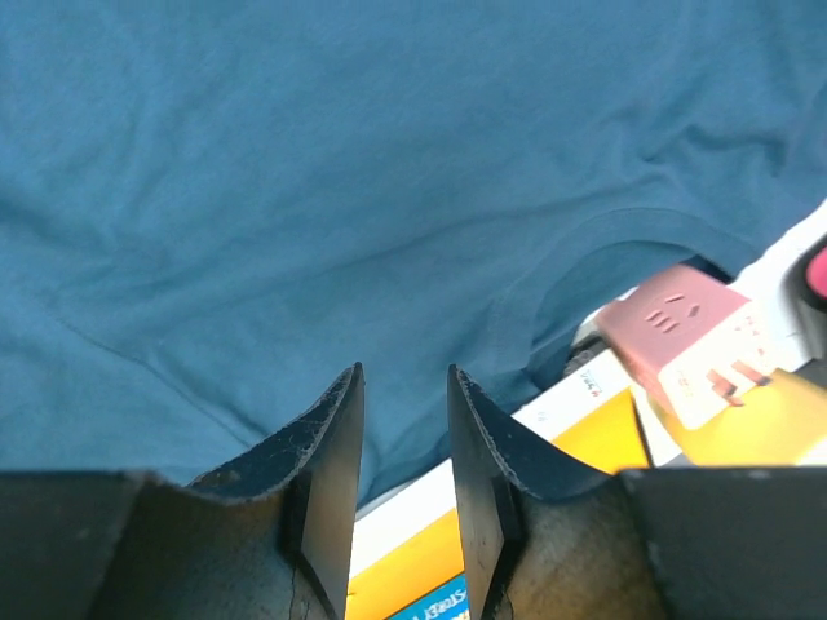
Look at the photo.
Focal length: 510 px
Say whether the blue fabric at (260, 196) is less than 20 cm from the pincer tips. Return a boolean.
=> True
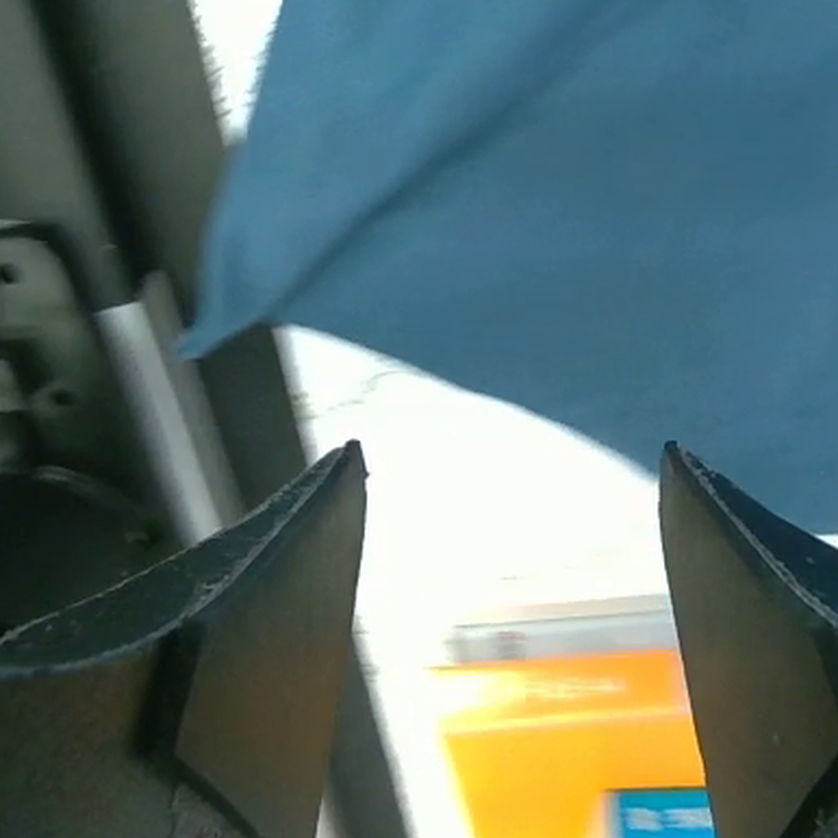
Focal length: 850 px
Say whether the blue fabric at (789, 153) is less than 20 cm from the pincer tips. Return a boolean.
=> True
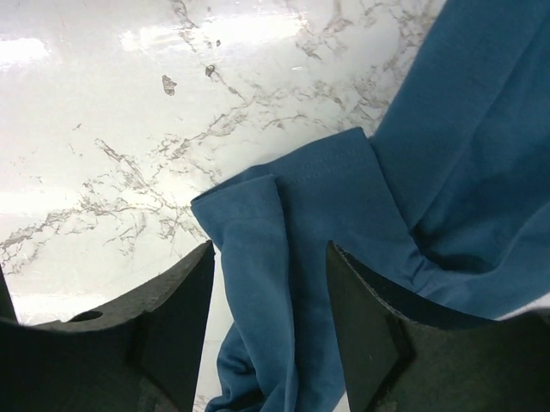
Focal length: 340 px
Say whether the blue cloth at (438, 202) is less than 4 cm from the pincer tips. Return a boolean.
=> False
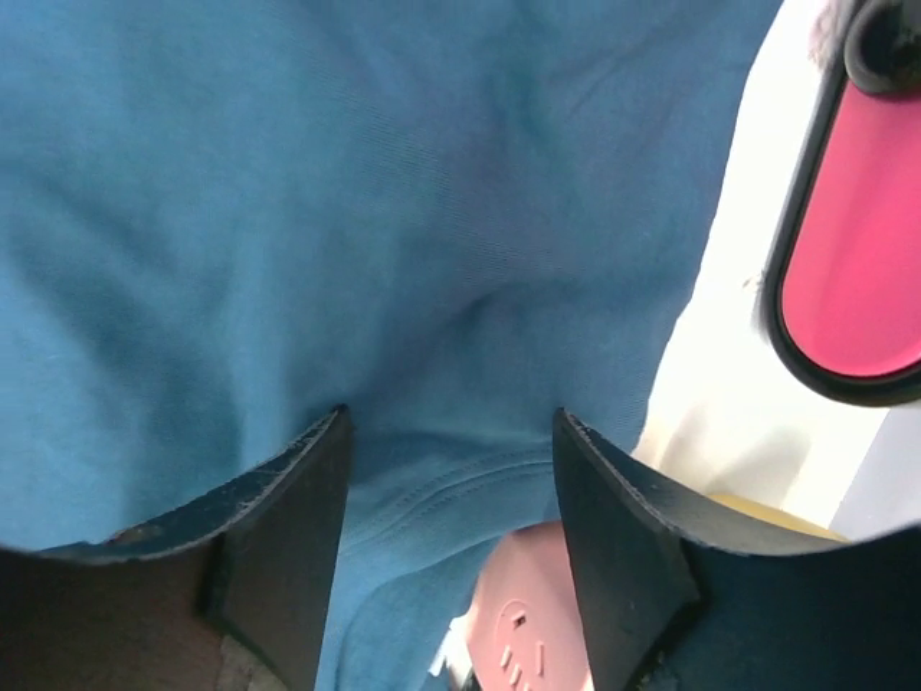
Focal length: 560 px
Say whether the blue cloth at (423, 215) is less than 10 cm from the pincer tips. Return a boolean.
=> True
